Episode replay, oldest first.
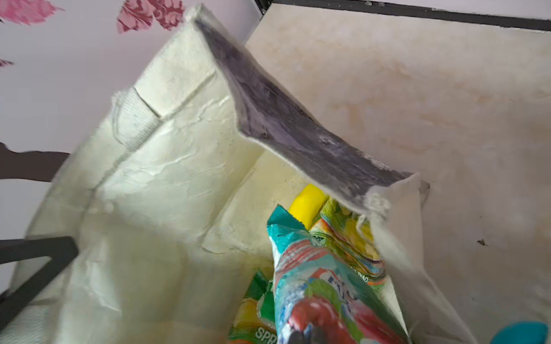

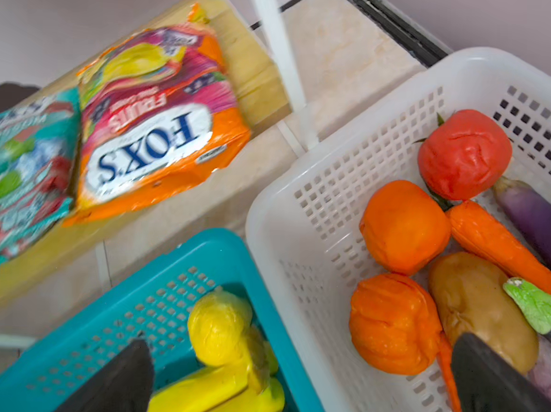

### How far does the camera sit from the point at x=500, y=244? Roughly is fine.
25 centimetres.

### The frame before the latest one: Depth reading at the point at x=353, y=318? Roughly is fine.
9 centimetres from the camera.

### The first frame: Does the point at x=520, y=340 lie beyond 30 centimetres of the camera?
No

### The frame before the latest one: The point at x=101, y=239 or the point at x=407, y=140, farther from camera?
The point at x=407, y=140 is deeper.

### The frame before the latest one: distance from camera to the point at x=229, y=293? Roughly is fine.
Its depth is about 33 centimetres.

